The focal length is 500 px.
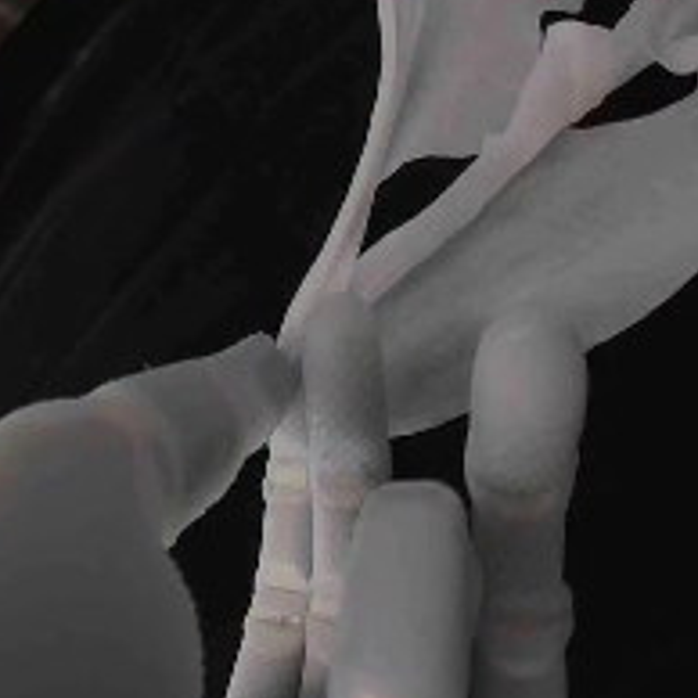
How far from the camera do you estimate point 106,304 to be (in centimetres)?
73.0

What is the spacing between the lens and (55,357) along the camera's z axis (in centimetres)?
74.1

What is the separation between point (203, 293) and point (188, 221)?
0.369 feet

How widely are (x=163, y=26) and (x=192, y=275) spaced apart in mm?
509

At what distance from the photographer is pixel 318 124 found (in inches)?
26.69

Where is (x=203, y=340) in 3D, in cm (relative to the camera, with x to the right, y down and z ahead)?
(-19.1, -1.3, 64.0)

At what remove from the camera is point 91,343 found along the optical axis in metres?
0.72

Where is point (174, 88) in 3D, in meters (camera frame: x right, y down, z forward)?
(-0.289, -0.392, 0.832)

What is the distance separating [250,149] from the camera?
71.0 centimetres

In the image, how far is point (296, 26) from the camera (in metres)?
0.76

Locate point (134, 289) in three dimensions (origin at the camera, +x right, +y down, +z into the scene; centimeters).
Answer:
(-32.1, -8.3, 71.1)

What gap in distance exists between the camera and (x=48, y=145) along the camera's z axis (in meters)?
0.94

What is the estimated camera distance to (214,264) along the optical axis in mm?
668

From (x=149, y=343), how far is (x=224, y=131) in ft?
0.96

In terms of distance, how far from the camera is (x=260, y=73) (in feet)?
2.47
